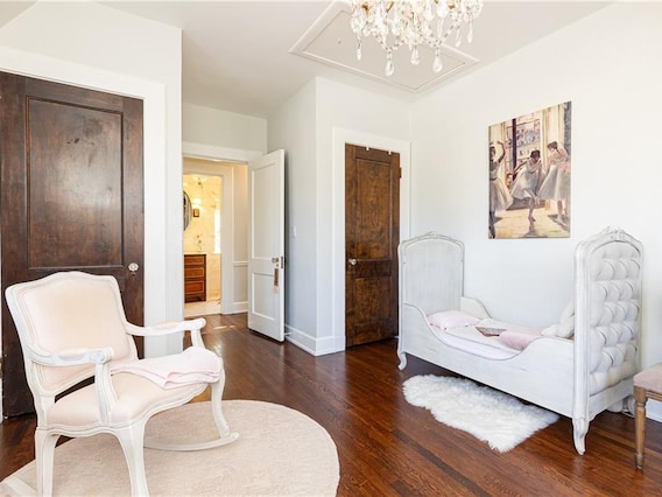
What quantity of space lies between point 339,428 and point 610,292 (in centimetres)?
168

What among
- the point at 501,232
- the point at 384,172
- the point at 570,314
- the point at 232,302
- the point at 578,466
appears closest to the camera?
the point at 578,466

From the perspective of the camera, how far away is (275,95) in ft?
12.8

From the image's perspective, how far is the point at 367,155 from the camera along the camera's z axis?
3794mm

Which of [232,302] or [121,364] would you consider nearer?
[121,364]

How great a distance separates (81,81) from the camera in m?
2.41

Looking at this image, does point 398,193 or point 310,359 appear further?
point 398,193

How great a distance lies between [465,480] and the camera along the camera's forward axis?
5.37ft

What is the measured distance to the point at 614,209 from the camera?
2.34m

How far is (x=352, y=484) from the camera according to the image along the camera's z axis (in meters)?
1.62

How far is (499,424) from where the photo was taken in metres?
2.09

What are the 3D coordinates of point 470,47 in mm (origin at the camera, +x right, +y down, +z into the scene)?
(1134, -1634, 2881)

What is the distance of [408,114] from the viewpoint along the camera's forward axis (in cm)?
407

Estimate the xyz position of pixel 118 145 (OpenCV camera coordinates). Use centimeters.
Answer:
(-146, -71, 253)

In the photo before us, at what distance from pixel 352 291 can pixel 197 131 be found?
2.59 metres

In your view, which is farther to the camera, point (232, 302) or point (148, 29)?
point (232, 302)

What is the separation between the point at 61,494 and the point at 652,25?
13.2 ft

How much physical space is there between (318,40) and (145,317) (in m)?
2.47

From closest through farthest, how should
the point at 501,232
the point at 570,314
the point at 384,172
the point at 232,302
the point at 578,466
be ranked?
the point at 578,466, the point at 570,314, the point at 501,232, the point at 384,172, the point at 232,302

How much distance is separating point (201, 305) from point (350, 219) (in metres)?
4.02

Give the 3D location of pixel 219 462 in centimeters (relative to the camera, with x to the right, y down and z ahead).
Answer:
(-54, 105, 179)

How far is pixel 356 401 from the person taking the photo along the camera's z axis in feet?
8.09

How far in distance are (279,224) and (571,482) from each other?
314 centimetres
